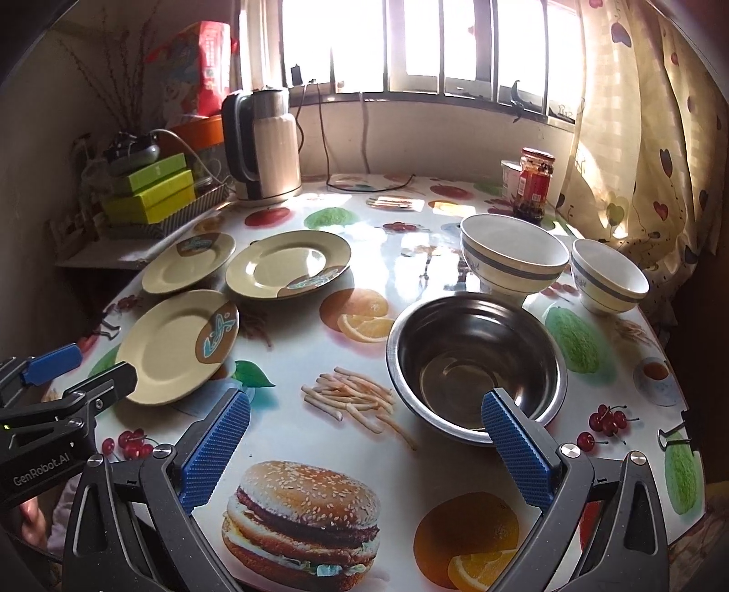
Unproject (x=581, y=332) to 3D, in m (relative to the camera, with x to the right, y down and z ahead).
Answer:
(0.226, 0.023, 0.227)

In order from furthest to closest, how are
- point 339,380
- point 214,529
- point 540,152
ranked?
1. point 540,152
2. point 339,380
3. point 214,529

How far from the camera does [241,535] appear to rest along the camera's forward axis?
0.115 meters

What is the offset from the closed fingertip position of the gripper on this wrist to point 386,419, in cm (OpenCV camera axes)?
(1.4, 3.8, 5.0)

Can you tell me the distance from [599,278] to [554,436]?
0.531ft

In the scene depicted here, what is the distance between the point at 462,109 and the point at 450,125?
0.057 meters

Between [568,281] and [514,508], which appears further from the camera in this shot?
[568,281]

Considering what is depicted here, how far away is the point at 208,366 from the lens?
0.654 feet

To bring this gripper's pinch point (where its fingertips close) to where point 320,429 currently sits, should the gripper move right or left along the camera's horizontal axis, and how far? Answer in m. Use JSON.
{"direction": "left", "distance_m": 0.030}

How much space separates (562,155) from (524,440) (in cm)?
78.8

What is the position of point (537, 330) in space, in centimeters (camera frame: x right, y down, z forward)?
(13.3, 1.6, 18.6)

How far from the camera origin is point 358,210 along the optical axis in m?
0.449

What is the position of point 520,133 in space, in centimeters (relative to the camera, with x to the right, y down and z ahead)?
(39.4, -44.5, 52.2)

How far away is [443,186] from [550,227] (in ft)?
0.848

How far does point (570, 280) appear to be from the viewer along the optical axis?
294mm

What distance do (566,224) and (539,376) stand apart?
45.4 cm

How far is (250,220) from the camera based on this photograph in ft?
1.457

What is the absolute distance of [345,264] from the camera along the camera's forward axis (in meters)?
0.288

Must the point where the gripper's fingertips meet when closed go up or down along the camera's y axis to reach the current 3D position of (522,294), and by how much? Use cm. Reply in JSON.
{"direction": "up", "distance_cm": 5.0}

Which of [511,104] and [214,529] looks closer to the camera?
[214,529]

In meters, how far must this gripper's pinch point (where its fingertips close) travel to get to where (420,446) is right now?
0.071

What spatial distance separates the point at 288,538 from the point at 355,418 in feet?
0.306

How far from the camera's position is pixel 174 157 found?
17.54 inches

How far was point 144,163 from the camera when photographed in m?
0.409

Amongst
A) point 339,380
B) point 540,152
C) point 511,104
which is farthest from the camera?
point 511,104

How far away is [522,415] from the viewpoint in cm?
8.2

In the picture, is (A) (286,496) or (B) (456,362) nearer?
(A) (286,496)
